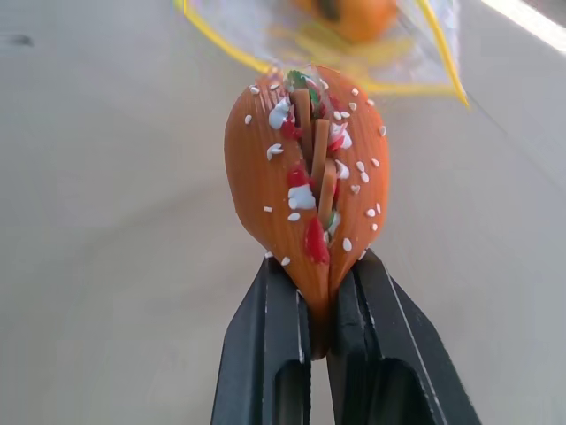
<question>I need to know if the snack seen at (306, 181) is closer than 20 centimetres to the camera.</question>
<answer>yes</answer>
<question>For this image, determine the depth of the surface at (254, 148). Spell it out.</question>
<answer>eight centimetres</answer>
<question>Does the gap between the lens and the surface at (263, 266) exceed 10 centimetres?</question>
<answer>no</answer>
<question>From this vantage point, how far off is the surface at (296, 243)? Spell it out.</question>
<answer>seven centimetres</answer>
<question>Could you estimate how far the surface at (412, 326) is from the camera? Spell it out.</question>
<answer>six centimetres</answer>
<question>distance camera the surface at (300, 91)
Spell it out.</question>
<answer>nine centimetres</answer>
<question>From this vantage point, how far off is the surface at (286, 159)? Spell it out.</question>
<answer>eight centimetres</answer>
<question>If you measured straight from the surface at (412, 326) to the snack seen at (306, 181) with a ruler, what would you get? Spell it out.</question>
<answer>three centimetres</answer>
